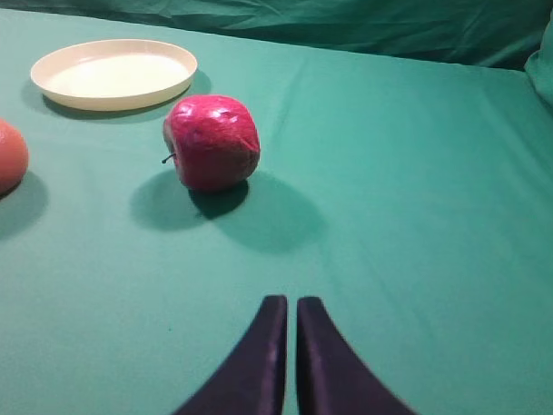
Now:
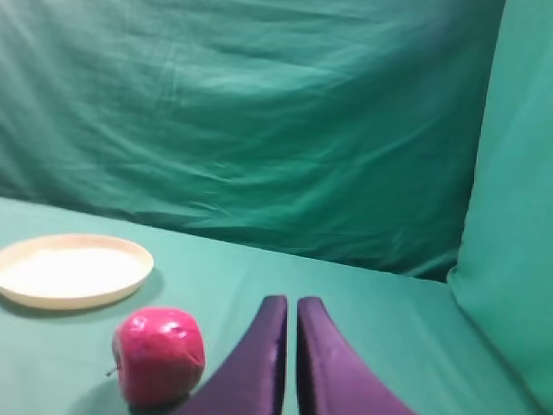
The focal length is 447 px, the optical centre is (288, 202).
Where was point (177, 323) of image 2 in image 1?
[226, 108]
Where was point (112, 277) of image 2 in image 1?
[156, 80]
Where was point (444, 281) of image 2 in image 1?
[522, 69]
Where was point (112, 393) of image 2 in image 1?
[172, 181]
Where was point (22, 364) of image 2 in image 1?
[82, 160]
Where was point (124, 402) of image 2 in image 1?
[184, 188]
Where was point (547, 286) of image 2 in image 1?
out of view
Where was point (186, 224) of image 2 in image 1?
[228, 26]
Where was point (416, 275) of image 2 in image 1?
[491, 64]
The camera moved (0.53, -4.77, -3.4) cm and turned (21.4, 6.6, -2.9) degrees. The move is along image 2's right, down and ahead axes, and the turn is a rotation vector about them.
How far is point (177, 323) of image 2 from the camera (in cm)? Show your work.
Same point in image 1: (226, 108)
Lens distortion: small
Corrected for the turn = (226, 108) rotated by (-21.4, -6.6, 2.9) degrees = (173, 272)
Shift in y = 272 - 323 = -51 px
Pixels from centre = 272 - 202 = 70 px
Depth = (focal length * move down - pixels from centre * move ahead) / shift = (447 * (-4.77) - 70 * (-3.4)) / (-51) = (-2132.19 - (-238)) / (-51) = -1894.19 / (-51) = 37.1 cm
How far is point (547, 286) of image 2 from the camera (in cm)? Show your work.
Same point in image 1: out of view, so can't triangulate
Depth ~ 45.4 cm
